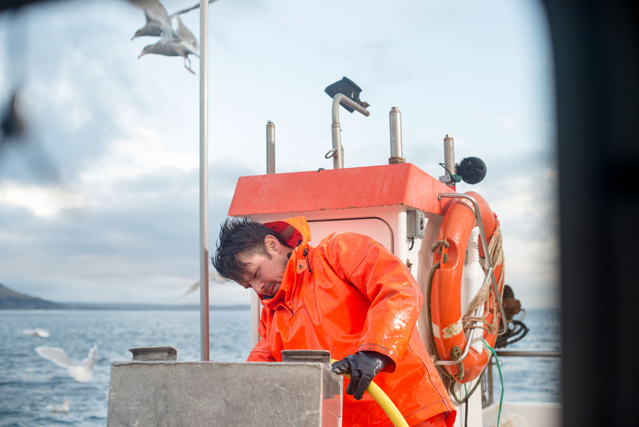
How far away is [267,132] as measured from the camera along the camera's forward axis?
2914 millimetres

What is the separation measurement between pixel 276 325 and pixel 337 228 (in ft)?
2.25

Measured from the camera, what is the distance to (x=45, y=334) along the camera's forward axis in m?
15.8

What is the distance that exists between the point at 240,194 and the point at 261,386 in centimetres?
169

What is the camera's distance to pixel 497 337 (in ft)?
14.2

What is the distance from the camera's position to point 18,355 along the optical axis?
44344 mm

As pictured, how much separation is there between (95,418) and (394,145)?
24.6 metres

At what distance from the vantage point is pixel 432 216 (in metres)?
2.82

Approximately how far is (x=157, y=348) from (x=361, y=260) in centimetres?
75

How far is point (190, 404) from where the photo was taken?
1109mm

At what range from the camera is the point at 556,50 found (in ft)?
3.60

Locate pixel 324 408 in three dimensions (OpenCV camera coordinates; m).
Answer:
(0.01, 0.41, 1.07)

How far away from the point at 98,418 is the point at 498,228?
966 inches

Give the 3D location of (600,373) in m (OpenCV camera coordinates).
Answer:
(0.53, 0.30, 0.94)

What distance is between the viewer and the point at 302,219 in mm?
2127

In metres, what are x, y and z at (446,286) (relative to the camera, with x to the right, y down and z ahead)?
(0.66, 0.38, 2.61)

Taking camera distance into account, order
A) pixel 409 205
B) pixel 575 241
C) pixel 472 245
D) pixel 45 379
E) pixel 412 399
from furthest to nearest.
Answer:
pixel 45 379, pixel 472 245, pixel 409 205, pixel 412 399, pixel 575 241

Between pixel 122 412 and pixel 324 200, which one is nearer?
pixel 122 412

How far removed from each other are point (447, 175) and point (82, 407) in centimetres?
2844

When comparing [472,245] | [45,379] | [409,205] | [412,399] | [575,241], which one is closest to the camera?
[575,241]

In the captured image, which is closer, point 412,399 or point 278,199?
point 412,399

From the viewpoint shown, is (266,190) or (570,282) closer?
(570,282)

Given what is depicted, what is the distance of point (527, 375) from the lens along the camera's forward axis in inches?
1150
